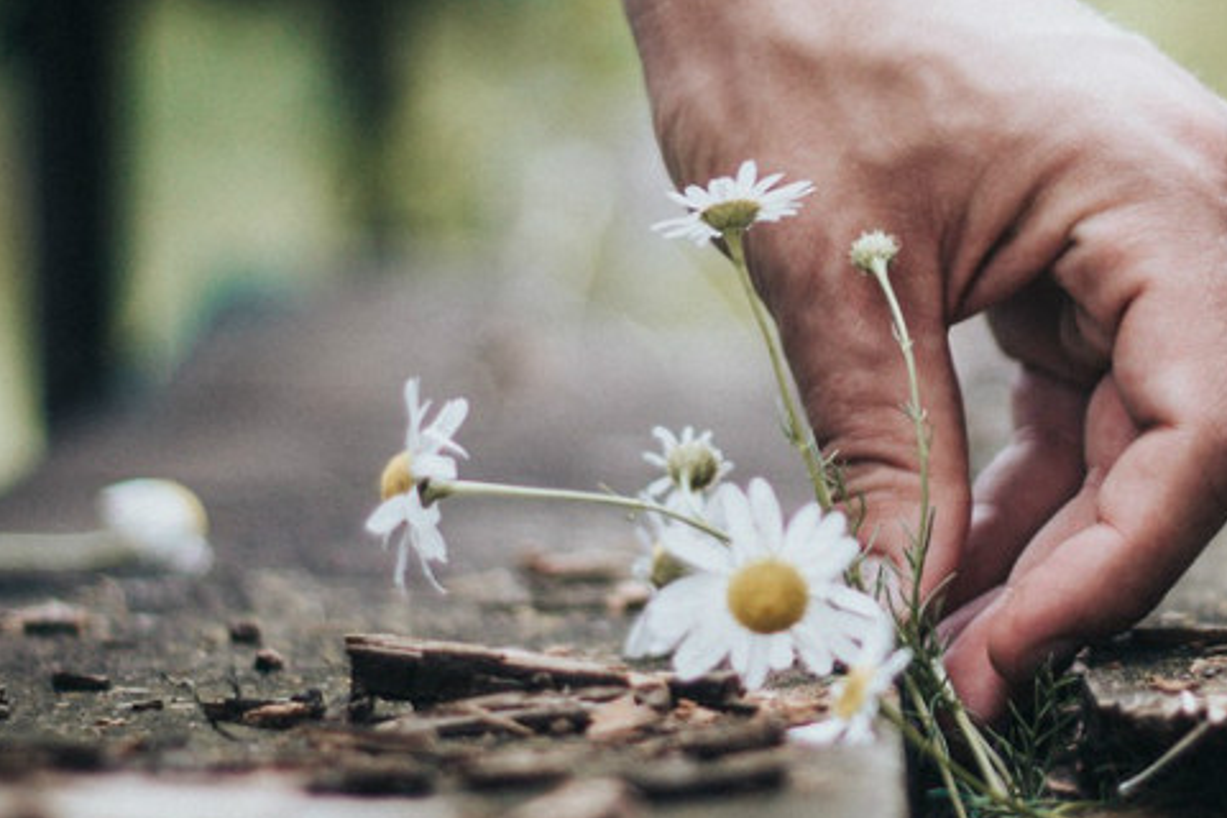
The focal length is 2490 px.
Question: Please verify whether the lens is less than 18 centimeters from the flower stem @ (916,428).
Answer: no

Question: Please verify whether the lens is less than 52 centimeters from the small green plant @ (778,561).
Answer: yes

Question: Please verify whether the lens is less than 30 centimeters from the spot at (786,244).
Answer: no

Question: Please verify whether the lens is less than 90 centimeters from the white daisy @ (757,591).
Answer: yes

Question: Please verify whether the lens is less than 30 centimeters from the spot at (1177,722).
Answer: no

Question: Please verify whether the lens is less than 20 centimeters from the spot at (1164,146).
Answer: no

